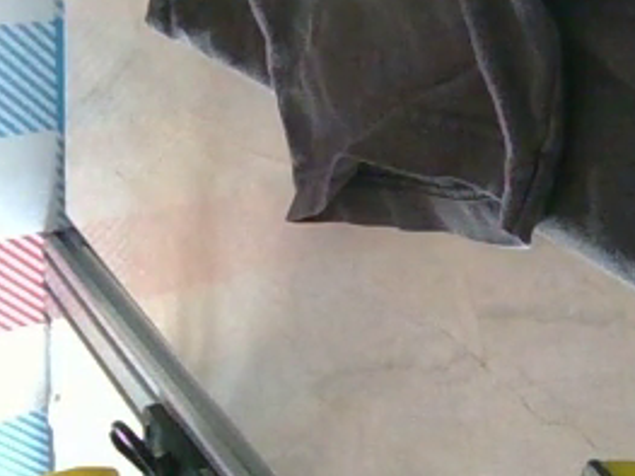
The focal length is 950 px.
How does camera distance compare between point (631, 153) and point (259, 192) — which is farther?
point (259, 192)

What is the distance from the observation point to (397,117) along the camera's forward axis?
320 millimetres

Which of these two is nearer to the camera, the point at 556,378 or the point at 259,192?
the point at 556,378

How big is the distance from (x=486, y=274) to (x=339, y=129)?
79mm

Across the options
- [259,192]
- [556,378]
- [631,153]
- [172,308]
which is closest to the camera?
[631,153]

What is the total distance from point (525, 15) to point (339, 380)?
21.9cm

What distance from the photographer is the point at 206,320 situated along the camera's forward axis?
53.2 cm

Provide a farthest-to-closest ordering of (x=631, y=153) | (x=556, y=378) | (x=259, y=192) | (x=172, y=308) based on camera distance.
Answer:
(x=172, y=308) → (x=259, y=192) → (x=556, y=378) → (x=631, y=153)

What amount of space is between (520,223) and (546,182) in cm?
1.5

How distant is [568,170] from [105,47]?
1.268 feet

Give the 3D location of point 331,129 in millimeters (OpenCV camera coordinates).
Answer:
(6, -42, 362)

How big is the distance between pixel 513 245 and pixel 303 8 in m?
0.130

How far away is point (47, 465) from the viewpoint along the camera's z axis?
2.878ft

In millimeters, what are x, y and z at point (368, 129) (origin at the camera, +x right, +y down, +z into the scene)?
(18, -39, 333)

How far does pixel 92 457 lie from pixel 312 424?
363 millimetres

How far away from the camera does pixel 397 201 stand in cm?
33.9

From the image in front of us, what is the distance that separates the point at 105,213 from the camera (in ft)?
2.082

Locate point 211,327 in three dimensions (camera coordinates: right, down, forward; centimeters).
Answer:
(-5.8, 4.8, 52.7)

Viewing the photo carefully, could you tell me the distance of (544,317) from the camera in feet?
1.010

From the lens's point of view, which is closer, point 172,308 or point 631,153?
point 631,153

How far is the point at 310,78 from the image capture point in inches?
14.63

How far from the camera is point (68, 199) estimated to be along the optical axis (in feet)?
2.276

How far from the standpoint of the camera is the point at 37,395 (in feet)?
2.751
